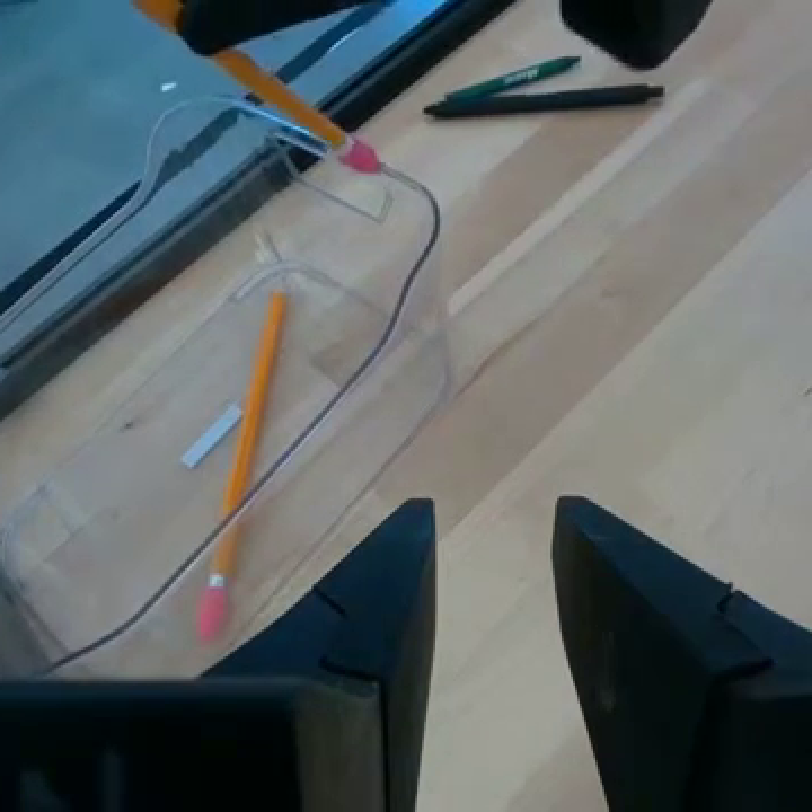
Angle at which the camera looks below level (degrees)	58 deg
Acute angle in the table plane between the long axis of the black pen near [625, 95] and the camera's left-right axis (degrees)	9 deg
